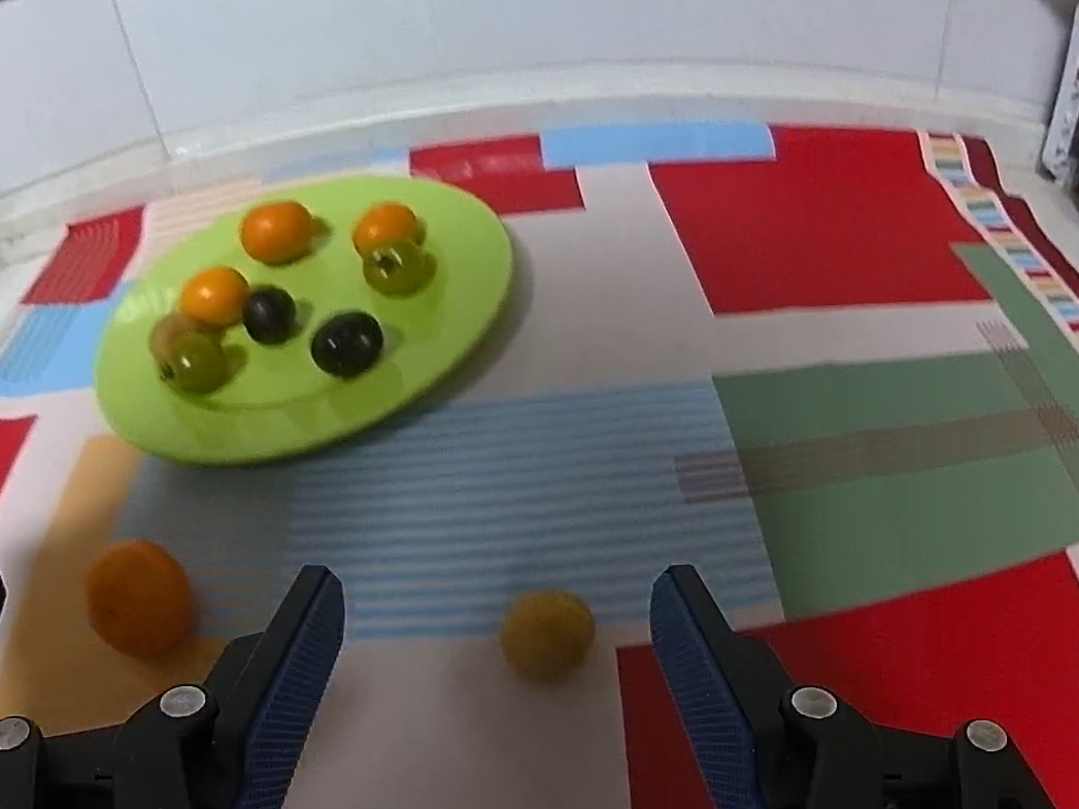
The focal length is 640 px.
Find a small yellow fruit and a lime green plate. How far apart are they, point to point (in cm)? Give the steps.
Small yellow fruit: at (547, 634), depth ≈ 16.5 cm
Lime green plate: at (278, 406), depth ≈ 25.7 cm
Difference in the image plane ≈ 12.2 cm
Depth difference = 25.7 − 16.5 = 9.2 cm
Distance = √(difference in the image plane² + depth difference²) = √(12.2² + 9.2²) = 15.3 cm
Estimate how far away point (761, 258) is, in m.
0.303
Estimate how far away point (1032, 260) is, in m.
0.289
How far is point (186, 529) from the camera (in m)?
0.226
